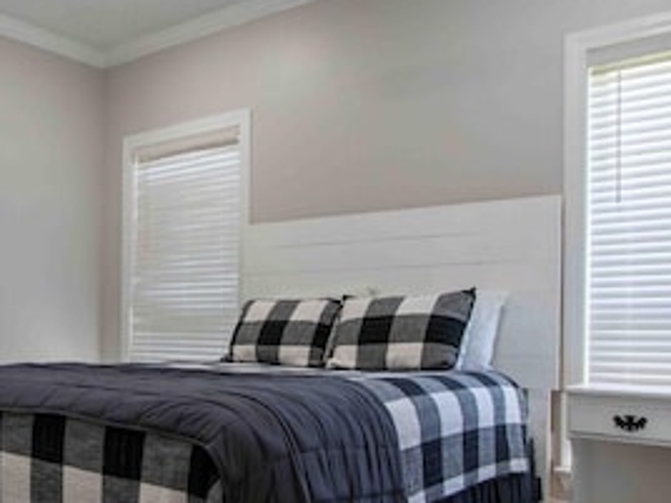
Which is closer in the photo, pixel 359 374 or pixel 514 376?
pixel 359 374

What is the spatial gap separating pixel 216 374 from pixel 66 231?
2.67 m

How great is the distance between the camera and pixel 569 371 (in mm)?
3311

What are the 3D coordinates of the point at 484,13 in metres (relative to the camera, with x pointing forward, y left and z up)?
(3.70, -0.64, 1.07)

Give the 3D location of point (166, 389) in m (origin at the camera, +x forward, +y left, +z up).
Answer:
(1.98, 0.47, -0.38)

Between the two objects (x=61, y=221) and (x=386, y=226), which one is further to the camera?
(x=61, y=221)

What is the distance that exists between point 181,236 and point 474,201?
6.26ft

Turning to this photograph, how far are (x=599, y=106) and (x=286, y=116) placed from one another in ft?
5.22

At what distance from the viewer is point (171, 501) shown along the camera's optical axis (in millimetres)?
1687

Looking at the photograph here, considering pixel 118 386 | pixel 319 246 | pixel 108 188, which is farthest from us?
pixel 108 188

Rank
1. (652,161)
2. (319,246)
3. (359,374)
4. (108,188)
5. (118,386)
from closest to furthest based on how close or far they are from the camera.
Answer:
(118,386) < (359,374) < (652,161) < (319,246) < (108,188)

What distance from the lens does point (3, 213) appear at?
4305 millimetres

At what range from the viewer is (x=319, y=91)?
4.14m

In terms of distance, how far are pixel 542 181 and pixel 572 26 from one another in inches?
25.8

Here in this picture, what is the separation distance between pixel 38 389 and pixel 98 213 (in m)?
3.04

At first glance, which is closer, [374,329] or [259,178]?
[374,329]

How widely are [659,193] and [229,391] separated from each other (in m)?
2.14

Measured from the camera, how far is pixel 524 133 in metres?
3.55

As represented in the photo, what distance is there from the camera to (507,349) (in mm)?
3428

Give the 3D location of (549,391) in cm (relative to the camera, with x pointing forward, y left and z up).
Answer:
(332, -87, -61)

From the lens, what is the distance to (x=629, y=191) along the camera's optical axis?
335cm

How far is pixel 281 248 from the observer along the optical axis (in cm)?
415

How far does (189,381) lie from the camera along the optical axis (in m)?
2.19
